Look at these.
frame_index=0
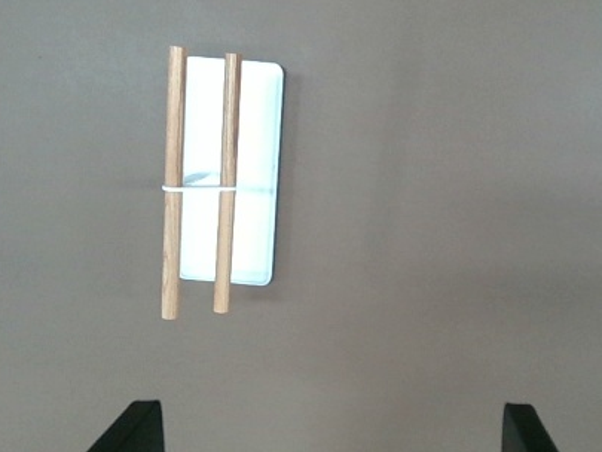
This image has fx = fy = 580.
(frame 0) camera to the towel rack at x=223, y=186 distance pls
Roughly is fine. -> About 54 centimetres
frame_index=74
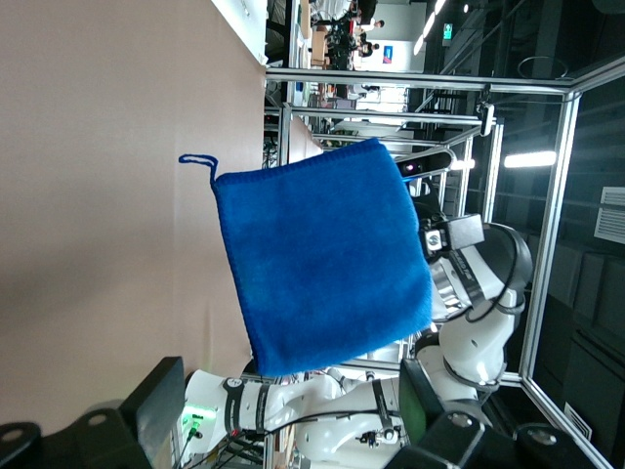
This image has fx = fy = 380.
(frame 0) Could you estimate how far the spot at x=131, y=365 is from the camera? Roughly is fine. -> About 69 centimetres
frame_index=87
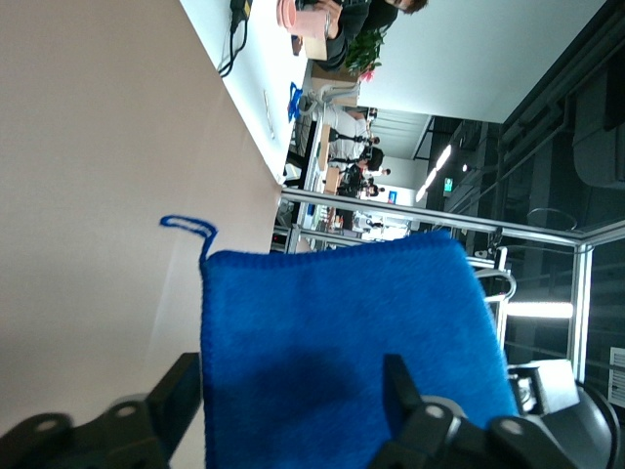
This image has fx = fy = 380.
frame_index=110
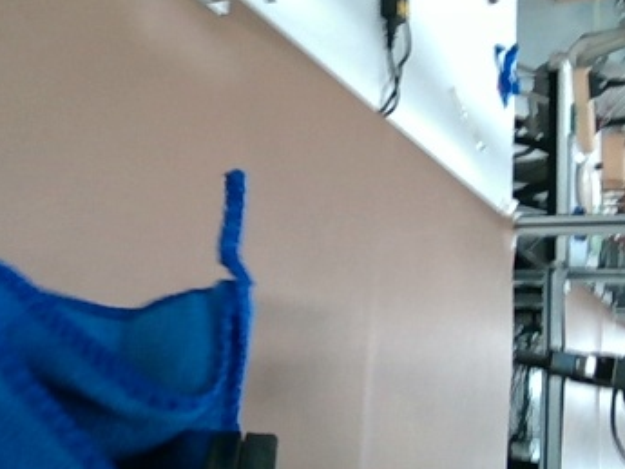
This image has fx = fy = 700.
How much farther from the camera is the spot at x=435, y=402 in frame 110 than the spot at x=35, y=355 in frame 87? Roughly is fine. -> 76 centimetres
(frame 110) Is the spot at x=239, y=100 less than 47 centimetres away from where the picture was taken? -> No
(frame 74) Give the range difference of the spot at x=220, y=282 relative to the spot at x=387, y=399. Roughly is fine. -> About 19 centimetres
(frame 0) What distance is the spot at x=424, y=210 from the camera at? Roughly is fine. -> About 62 centimetres
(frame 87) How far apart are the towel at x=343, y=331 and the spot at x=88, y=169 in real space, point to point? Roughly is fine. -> About 43 centimetres
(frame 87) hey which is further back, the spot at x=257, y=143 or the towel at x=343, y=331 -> The spot at x=257, y=143
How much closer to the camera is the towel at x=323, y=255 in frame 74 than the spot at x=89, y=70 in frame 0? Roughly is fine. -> 35 centimetres
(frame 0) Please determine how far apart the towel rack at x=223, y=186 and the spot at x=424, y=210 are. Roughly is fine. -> About 22 centimetres
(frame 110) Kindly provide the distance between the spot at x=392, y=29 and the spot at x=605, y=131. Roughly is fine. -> About 184 centimetres
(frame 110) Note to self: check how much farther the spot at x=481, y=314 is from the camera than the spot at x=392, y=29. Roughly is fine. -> About 39 centimetres
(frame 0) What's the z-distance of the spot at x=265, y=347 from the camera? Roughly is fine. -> About 67 centimetres
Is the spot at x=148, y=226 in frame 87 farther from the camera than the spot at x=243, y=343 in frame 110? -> Yes
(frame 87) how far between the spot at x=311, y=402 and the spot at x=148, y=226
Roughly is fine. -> About 53 centimetres
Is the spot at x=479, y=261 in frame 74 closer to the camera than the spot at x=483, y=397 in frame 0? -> Yes
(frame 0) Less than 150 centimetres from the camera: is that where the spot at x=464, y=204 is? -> Yes
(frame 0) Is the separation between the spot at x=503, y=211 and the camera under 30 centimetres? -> No
